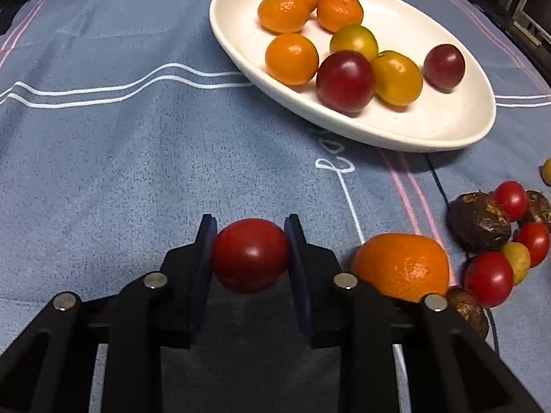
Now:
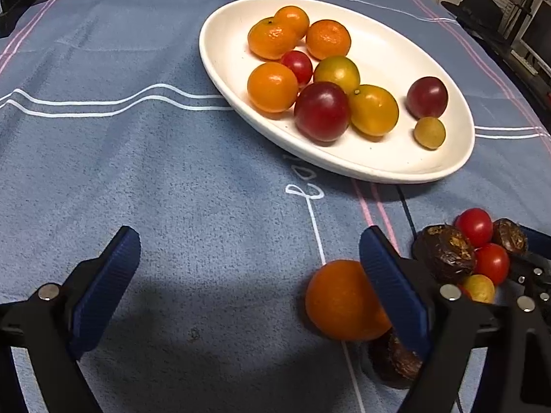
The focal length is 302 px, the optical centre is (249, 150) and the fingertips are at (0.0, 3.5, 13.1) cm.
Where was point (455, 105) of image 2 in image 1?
[472, 72]
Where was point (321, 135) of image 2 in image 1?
[347, 106]
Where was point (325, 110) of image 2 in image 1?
[350, 79]
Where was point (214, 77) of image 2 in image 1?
[230, 51]
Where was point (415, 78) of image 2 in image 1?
[430, 46]
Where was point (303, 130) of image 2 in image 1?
[327, 101]
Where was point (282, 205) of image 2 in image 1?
[313, 180]
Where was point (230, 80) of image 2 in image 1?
[246, 54]
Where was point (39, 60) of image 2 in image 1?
[39, 51]
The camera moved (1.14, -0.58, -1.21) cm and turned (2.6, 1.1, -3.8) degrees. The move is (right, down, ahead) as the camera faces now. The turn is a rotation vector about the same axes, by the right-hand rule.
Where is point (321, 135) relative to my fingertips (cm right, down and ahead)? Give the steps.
Match in image 1: (347, 106)
Lens distortion: too large to triangulate
Depth ≈ 19.0 cm
Right of the camera ≈ 4.7 cm
Down from the camera ≈ -0.9 cm
From the fingertips = (right, down, depth) − fingertips = (4.7, -0.9, 19.0) − (0.0, 3.5, 13.1) = (4.7, -4.4, 5.9) cm
Is that point where the fingertips would close? no
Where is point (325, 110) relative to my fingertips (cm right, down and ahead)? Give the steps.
Match in image 1: (350, 79)
Lens distortion: too large to triangulate
Depth ≈ 18.2 cm
Right of the camera = (x − centre x) × depth ÷ focal length = (325 − 249) × 18.2 ÷ 302 = 4.6 cm
Down from the camera = (y − centre y) × depth ÷ focal length = (110 − 150) × 18.2 ÷ 302 = -2.4 cm
From the fingertips = (right, down, depth) − fingertips = (4.6, -2.4, 18.2) − (0.0, 3.5, 13.1) = (4.6, -5.9, 5.1) cm
Is that point where the fingertips would close? no
